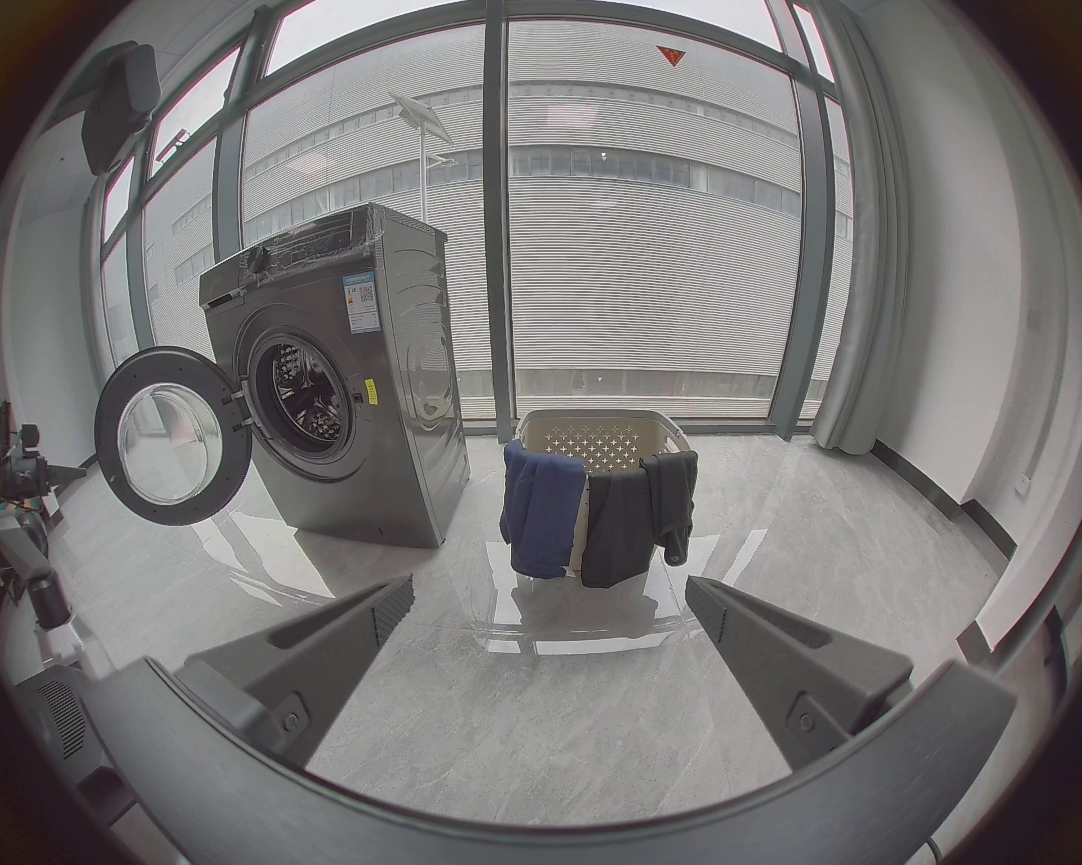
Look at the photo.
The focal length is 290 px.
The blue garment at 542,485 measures 15cm across.
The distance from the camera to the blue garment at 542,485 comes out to 54cm.
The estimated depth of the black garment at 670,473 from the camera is 54cm.
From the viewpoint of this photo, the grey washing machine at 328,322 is 48cm away.
